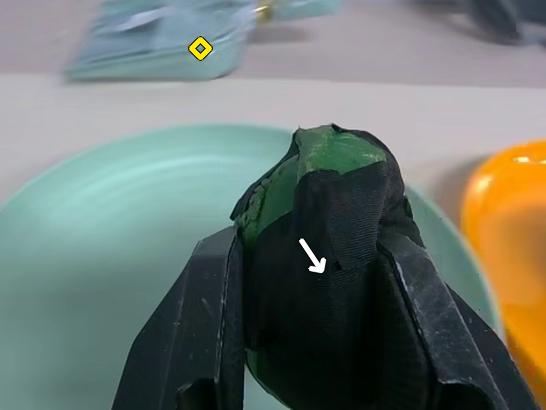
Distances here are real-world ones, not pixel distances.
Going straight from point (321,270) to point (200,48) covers 0.301 metres.
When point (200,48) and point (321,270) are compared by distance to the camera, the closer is point (321,270).
